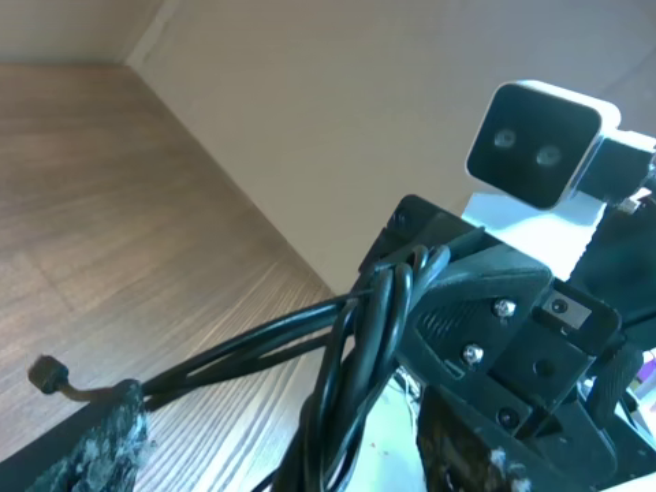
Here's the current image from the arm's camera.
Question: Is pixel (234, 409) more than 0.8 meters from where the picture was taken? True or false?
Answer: false

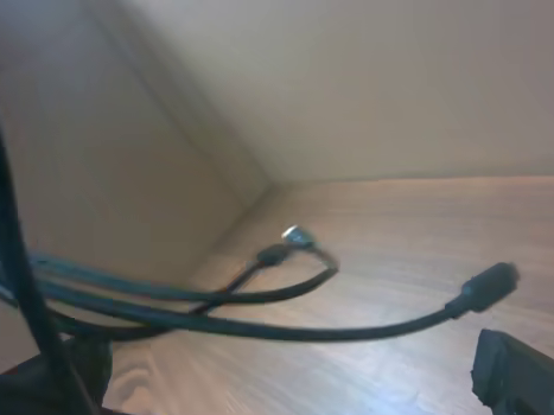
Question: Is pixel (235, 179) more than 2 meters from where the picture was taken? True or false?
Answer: false

